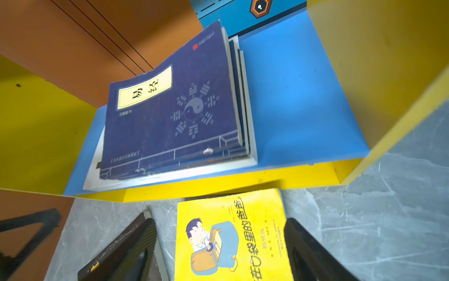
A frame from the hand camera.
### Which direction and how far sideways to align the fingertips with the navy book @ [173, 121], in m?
Roughly 0.045 m to the left for the navy book @ [173, 121].

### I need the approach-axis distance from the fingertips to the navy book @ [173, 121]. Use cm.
9.2 cm from the fingertips.

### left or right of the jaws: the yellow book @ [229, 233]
Right, that's it.

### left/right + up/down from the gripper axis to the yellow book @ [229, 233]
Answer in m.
The in-plane displacement from the gripper axis to the yellow book @ [229, 233] amounts to 0.021 m to the right and 0.176 m down.

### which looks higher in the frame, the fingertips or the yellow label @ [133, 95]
In the frame, the yellow label @ [133, 95] appears higher than the fingertips.

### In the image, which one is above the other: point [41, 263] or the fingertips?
The fingertips appear above point [41, 263] in the image.

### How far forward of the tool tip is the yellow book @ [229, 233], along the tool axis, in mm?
The yellow book @ [229, 233] is 111 mm ahead.

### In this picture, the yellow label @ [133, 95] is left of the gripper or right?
My answer: left.

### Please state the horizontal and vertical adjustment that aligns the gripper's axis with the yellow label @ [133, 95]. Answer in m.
The alignment correction needed for the yellow label @ [133, 95] in the gripper frame is 0.114 m to the left and 0.038 m up.

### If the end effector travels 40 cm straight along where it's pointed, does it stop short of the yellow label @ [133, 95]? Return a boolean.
false

